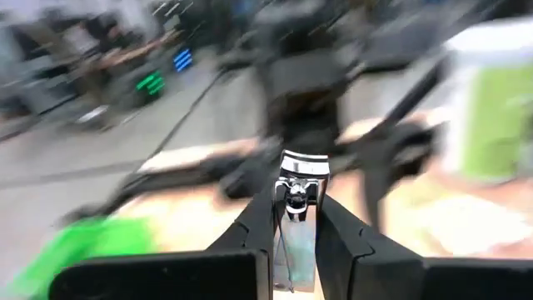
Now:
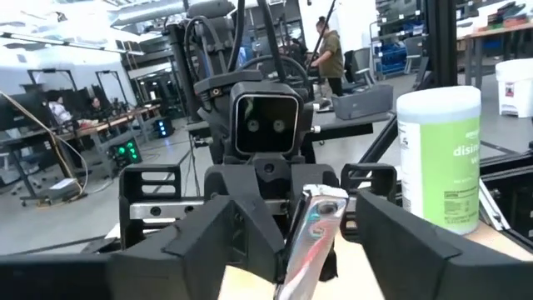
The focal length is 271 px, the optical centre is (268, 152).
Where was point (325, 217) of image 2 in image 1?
moved
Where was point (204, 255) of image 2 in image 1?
on the gripper
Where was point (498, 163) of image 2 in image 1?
out of view
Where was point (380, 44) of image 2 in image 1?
out of view
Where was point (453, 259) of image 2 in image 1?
on the gripper
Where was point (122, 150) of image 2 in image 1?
[143, 83]
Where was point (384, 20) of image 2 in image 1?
out of view
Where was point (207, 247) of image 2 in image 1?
on the gripper
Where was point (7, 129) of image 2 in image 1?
[33, 59]
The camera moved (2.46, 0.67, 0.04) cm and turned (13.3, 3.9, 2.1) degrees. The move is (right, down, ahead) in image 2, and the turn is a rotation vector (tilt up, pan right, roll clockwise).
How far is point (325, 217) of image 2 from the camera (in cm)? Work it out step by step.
Match in image 1: it moved, so can't triangulate
Estimated depth ≈ 9.8 cm
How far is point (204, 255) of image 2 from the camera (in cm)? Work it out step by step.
Match in image 1: it moves with the camera, so can't triangulate
Estimated depth ≈ 7.1 cm
